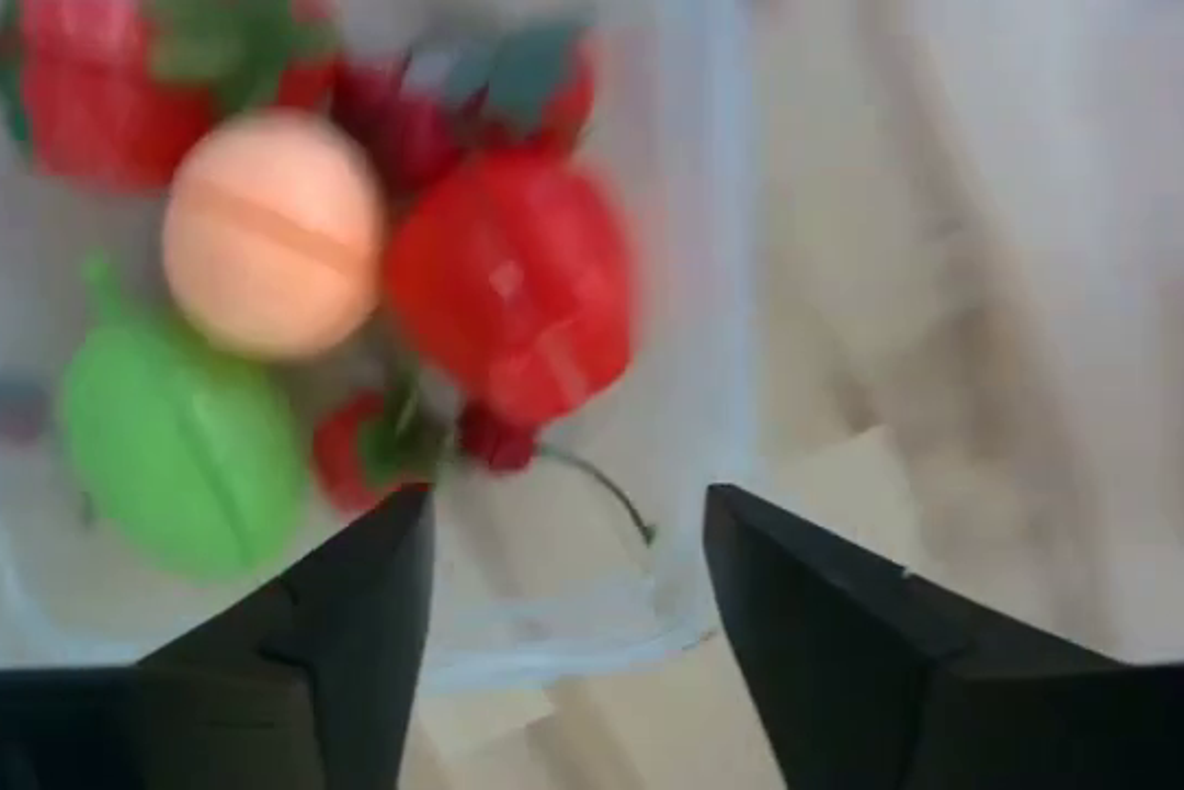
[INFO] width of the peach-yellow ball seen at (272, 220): 0.044 meters
